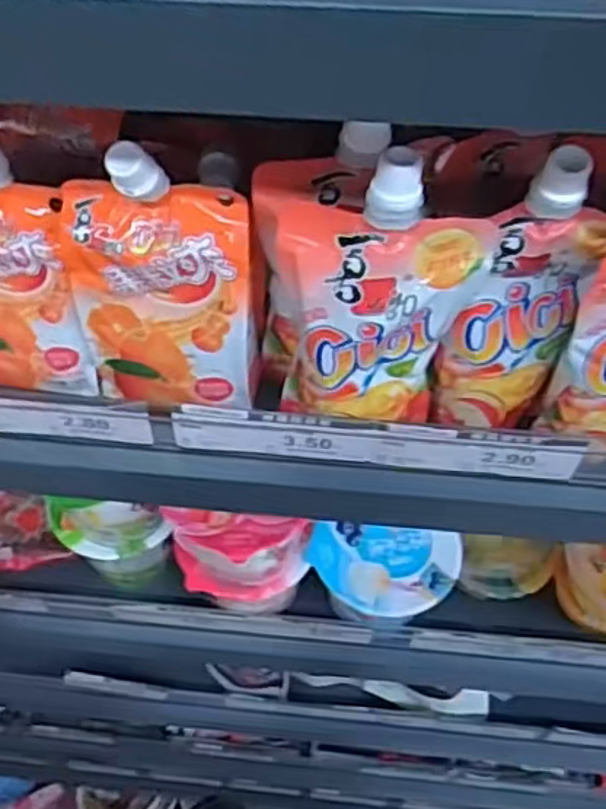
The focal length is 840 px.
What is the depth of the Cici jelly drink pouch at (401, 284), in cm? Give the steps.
Edges: (394, 147), (394, 422)
Real size ≈ 11.9 cm
Size in the image = 422 - 147 = 275 px
Depth = focal length * real size / size in the image = 840 * 11.9 / 275 = 36.3 cm
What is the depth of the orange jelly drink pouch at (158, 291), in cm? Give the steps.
Edges: (132, 141), (132, 402)
Real size ≈ 11.9 cm
Size in the image = 402 - 141 = 261 px
Depth = focal length * real size / size in the image = 840 * 11.9 / 261 = 38.3 cm
